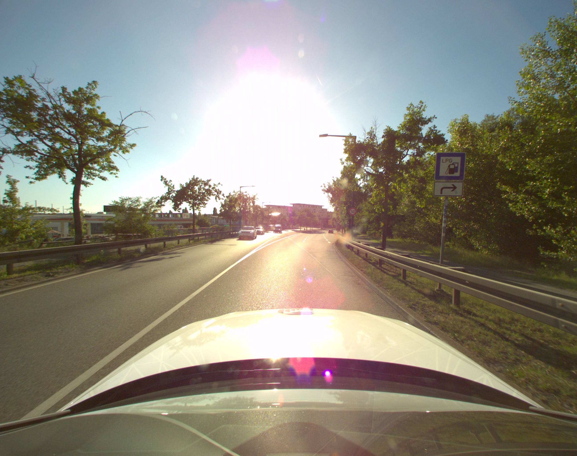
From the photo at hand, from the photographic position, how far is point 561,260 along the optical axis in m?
6.59

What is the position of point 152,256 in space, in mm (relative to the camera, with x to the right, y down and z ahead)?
(-7003, 1472, 10816)

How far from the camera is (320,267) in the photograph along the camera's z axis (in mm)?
8504

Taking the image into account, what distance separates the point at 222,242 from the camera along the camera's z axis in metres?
21.0

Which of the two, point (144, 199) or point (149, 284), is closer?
point (149, 284)

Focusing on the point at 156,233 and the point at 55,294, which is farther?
the point at 156,233

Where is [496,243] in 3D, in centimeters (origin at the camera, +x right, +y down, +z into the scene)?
(863, 68, 914)

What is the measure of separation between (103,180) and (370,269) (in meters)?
11.1

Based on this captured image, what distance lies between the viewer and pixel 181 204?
62.0ft

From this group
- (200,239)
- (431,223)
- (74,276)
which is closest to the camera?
(74,276)

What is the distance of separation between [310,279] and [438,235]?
529 inches

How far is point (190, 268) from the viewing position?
7948 millimetres

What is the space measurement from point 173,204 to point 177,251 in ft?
28.2

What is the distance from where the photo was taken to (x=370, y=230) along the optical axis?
4536 centimetres

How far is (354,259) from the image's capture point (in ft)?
32.2

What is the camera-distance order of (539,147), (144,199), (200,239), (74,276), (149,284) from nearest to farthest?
(149,284) < (74,276) < (539,147) < (144,199) < (200,239)

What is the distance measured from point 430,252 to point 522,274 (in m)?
5.57

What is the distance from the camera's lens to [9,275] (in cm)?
587

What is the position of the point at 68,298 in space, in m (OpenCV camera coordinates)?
(-4.73, 1.49, 4.56)

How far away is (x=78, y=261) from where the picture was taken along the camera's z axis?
7.89m

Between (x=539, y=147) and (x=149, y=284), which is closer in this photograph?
(x=149, y=284)

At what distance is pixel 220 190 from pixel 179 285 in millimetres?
17031

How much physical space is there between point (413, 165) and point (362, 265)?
419 centimetres
